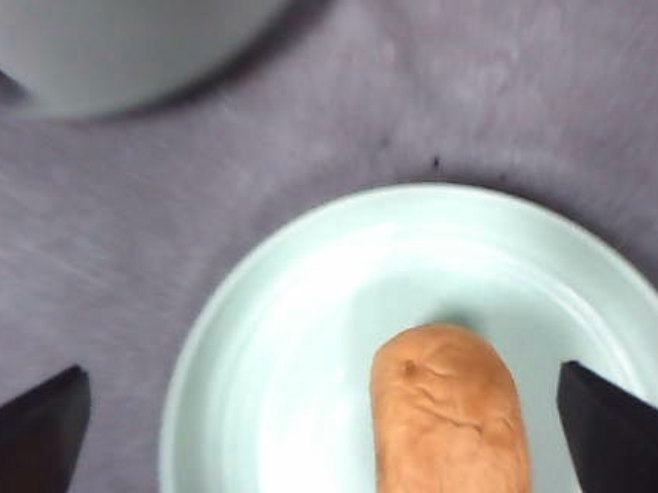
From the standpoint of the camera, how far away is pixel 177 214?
1.038 ft

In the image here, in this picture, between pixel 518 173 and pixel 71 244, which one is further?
pixel 71 244

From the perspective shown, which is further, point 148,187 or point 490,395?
point 148,187

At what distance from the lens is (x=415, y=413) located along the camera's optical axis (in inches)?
8.95

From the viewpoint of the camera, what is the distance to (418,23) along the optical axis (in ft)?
1.011

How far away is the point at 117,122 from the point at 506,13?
18.5cm

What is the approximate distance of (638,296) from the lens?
0.248 m

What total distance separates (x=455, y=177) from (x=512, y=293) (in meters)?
0.055

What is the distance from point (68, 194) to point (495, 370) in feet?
0.699

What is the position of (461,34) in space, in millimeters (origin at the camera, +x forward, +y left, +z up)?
(303, -58, 93)

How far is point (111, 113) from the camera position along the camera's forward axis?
29.7 centimetres

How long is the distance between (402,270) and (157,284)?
0.111 metres

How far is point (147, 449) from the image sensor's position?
0.301 m

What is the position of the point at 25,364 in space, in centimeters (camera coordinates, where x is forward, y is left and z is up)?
(32.0, 13.8, -5.3)

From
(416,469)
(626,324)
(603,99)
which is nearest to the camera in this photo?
(416,469)

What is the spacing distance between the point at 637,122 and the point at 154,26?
0.192 m

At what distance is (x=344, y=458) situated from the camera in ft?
0.908

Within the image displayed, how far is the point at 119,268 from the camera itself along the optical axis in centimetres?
31.8

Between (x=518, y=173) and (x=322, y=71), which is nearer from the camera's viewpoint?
(x=518, y=173)

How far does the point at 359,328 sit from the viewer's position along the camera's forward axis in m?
0.283

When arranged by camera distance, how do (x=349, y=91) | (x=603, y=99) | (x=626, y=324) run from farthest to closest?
(x=349, y=91) > (x=603, y=99) > (x=626, y=324)

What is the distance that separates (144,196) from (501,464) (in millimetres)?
195

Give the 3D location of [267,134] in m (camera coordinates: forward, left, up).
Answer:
(0.314, 0.028, 0.051)
